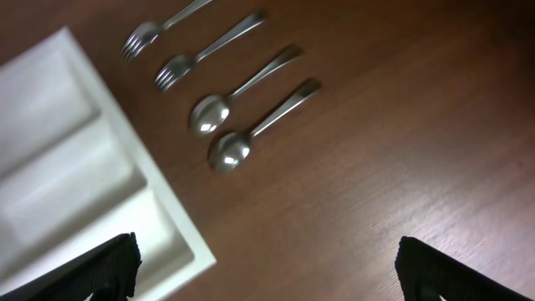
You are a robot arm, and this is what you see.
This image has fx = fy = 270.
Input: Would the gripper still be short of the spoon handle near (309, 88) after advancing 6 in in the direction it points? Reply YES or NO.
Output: YES
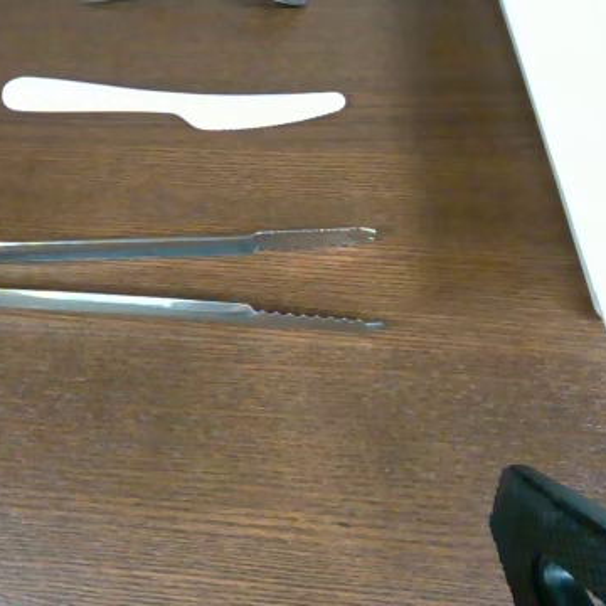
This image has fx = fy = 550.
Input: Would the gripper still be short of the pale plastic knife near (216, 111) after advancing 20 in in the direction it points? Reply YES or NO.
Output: NO
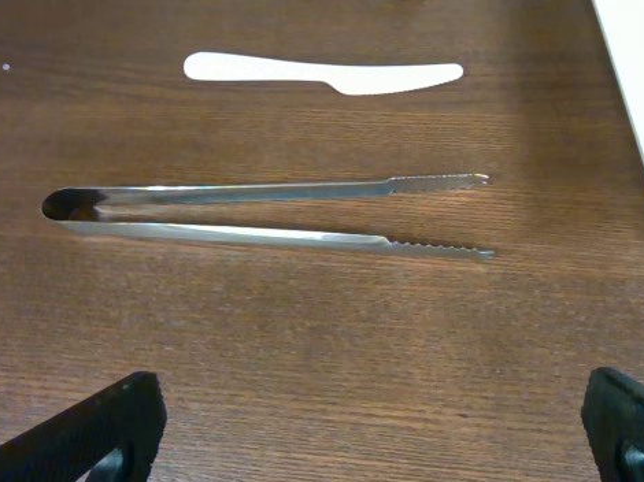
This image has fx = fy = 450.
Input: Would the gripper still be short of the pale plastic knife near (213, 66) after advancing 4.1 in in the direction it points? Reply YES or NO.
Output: YES
